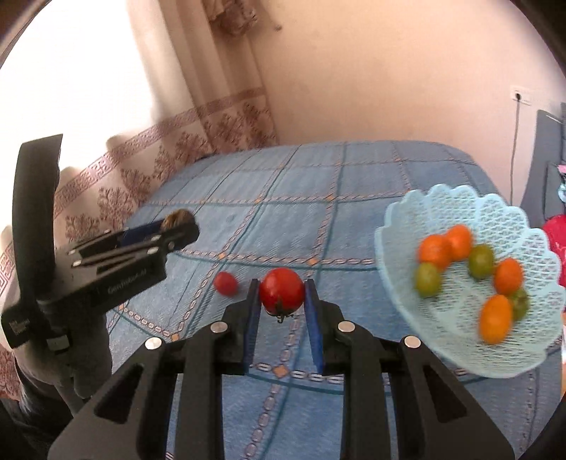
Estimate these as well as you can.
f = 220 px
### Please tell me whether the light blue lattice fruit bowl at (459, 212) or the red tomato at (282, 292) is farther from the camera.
light blue lattice fruit bowl

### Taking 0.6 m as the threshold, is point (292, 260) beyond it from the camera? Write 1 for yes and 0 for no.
0

